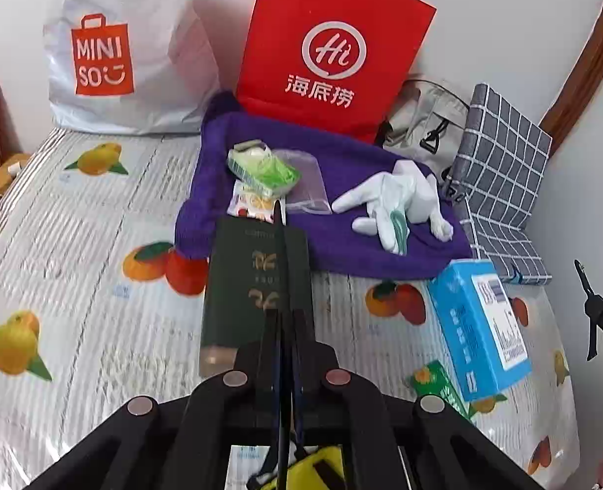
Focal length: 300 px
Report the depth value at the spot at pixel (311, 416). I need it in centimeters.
6.4
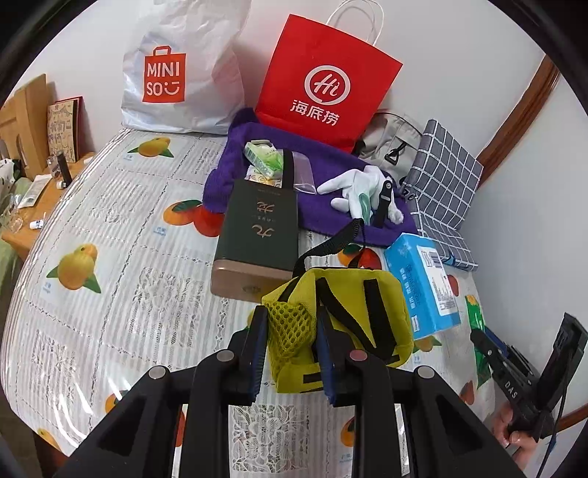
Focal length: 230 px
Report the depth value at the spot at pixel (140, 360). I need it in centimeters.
16.3
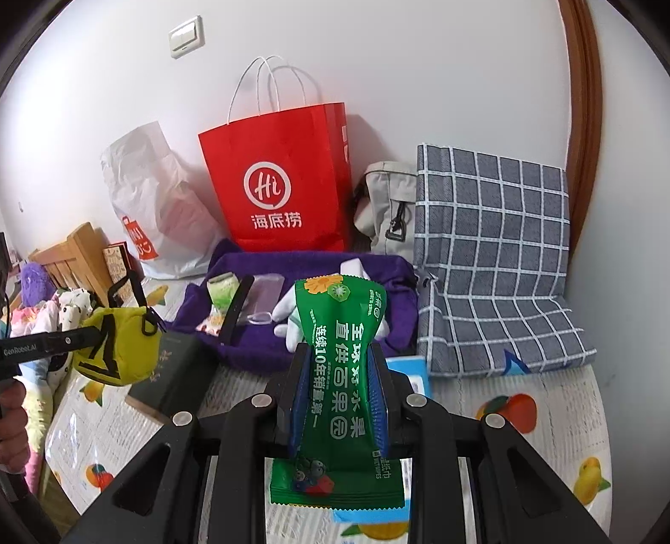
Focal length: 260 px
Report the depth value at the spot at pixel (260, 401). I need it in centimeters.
7.3
